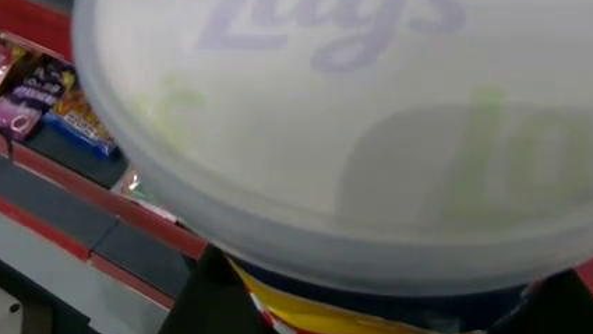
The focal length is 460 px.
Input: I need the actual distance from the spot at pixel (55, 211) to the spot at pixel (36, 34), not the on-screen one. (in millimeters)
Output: 960 millimeters
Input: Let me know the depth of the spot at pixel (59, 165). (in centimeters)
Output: 81.7 centimeters
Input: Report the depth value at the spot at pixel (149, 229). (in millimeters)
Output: 769 millimeters
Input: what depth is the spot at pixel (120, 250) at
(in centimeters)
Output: 116.8 centimeters
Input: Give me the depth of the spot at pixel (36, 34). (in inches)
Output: 15.7 inches
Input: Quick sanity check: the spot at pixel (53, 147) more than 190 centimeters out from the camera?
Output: No
